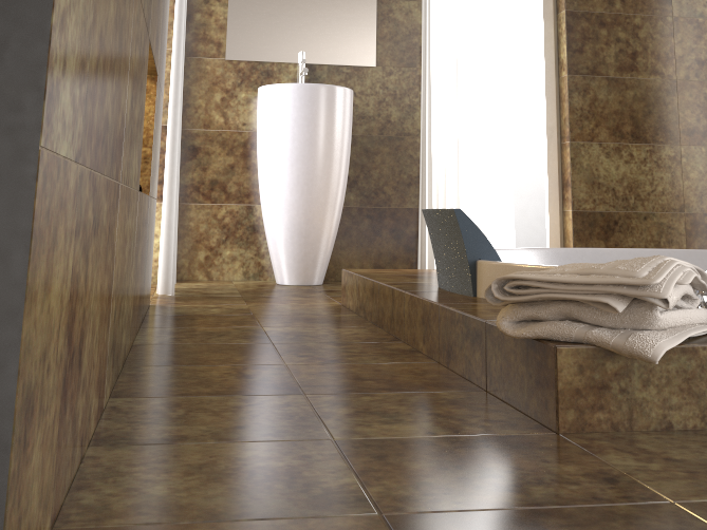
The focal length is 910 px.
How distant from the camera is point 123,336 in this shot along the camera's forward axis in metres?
1.94

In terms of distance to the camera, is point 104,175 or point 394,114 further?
point 394,114

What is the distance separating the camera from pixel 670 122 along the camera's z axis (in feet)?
16.1

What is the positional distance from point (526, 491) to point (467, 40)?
12.4ft

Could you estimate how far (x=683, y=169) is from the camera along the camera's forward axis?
16.2 feet

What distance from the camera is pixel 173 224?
3441 millimetres

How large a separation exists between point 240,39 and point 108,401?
10.3 feet

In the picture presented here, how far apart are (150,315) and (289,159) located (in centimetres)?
136

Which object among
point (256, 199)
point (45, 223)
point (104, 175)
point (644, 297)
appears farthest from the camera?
point (256, 199)

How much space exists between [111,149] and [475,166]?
11.5 feet

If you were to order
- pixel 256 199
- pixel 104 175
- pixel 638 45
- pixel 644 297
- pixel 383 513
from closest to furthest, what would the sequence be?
pixel 383 513
pixel 104 175
pixel 644 297
pixel 256 199
pixel 638 45

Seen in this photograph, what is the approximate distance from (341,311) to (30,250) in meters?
2.46

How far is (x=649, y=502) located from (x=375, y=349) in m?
1.20

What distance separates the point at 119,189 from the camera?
5.12ft

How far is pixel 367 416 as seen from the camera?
1.56m

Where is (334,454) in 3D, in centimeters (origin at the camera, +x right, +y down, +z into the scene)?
(-2, 24, 132)

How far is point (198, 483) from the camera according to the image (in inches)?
46.5

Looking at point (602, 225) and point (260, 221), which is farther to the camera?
point (602, 225)

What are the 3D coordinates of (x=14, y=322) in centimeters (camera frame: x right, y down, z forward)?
(-25, 4, 72)

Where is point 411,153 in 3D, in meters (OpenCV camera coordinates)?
(0.30, -0.55, 4.68)

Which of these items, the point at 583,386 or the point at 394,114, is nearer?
the point at 583,386

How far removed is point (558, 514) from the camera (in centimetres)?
108

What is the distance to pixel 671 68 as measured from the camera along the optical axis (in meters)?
4.90
